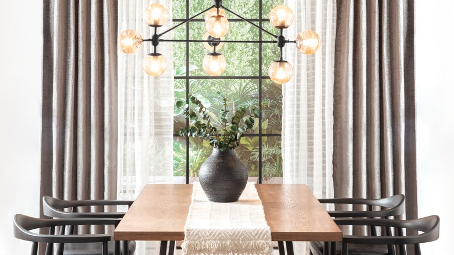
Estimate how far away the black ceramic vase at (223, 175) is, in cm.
241.2
